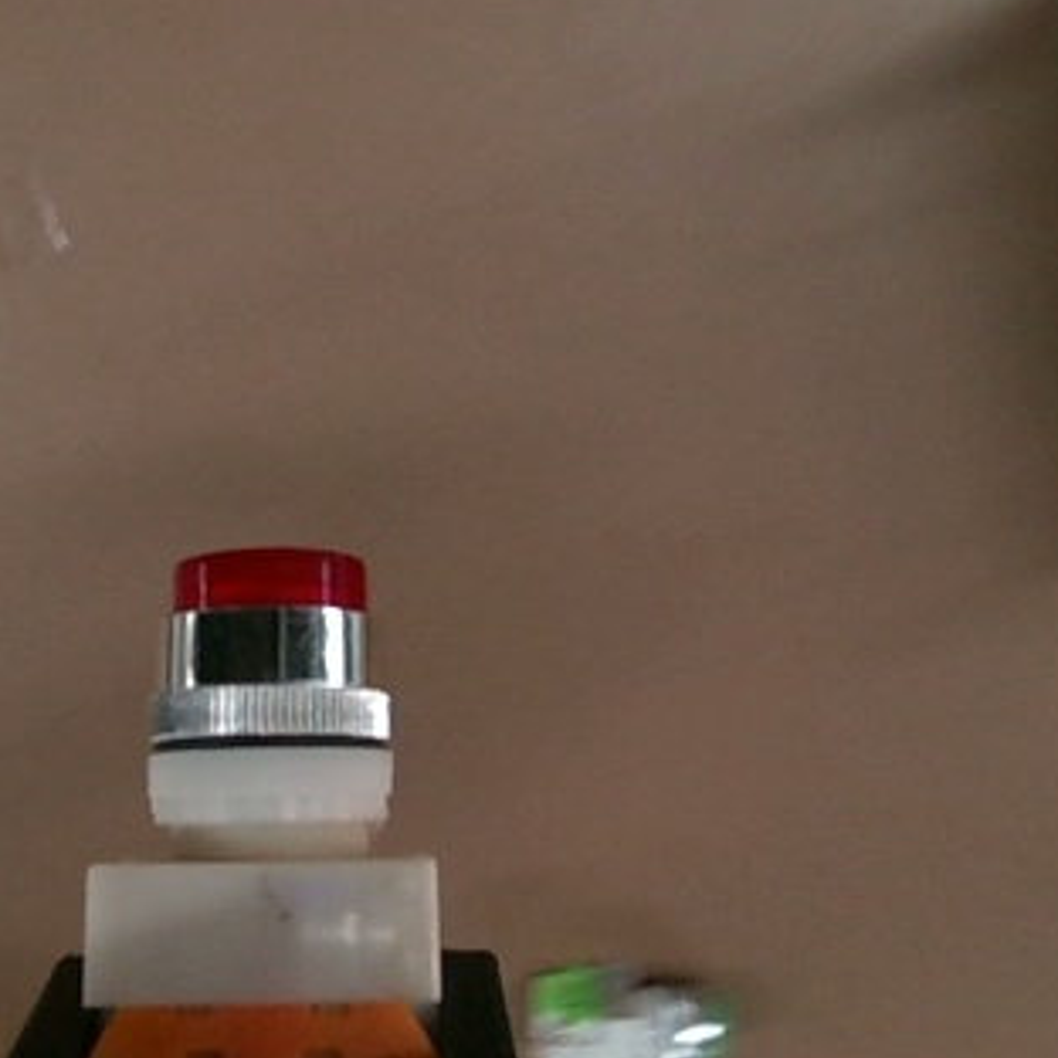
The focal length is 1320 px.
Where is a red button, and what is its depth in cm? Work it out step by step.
Position in the image: (225, 581)
Edge pixels: (178, 579), (364, 579)
Size in the image = 364 - 178 = 186 px
Actual size ~ 2.3 cm
Depth = focal length * actual size / size in the image = 1320 * 2.3 / 186 = 16.3 cm
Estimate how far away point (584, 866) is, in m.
0.468
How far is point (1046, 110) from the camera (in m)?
0.391
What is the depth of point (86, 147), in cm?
42.9
